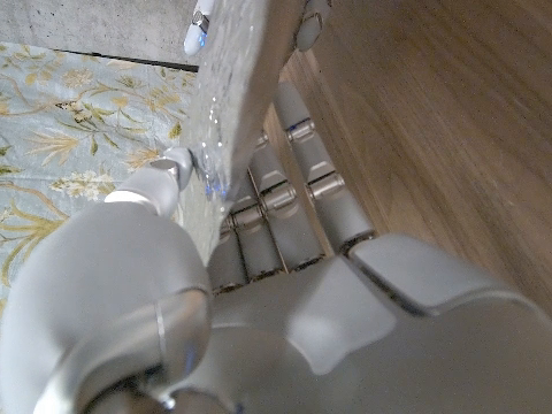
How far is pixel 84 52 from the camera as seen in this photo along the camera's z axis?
74.5 centimetres

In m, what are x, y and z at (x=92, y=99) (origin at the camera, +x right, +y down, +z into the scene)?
(-0.474, -0.257, 0.601)

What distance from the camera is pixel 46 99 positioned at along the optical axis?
0.544 meters

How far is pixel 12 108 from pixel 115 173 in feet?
0.902

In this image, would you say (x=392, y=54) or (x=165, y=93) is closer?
(x=392, y=54)

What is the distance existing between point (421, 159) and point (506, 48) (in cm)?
8.1

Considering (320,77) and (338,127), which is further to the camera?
(320,77)

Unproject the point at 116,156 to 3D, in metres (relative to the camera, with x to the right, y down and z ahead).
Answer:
(-0.359, -0.104, 0.530)

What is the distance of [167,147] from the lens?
627 mm

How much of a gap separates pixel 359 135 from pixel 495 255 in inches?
6.24

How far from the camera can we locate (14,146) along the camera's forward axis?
0.435 metres

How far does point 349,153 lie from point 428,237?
12.1 cm

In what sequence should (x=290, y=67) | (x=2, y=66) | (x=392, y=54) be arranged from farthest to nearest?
(x=2, y=66), (x=290, y=67), (x=392, y=54)

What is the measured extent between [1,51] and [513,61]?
3.182 feet

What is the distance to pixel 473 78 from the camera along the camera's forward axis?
22.2 cm

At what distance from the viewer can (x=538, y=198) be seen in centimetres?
19.1

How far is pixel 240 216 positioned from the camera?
108mm

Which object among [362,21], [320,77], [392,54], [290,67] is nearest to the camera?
[392,54]

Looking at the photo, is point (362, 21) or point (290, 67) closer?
point (362, 21)

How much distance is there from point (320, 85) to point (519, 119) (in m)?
0.218

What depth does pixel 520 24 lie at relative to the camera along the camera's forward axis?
20.2cm

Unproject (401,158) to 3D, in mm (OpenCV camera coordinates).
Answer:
(116, -42, 266)

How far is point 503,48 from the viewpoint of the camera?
208 mm
